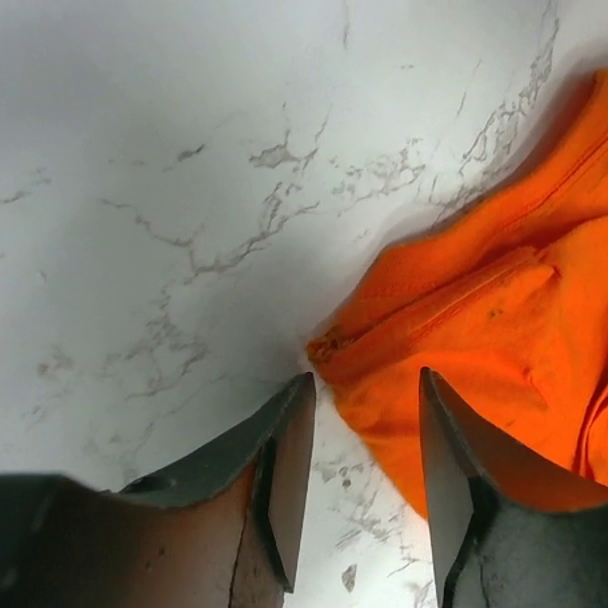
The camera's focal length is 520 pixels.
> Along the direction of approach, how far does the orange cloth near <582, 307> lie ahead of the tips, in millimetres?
70 millimetres
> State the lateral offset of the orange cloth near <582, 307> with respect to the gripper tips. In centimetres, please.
9.5 centimetres to the right
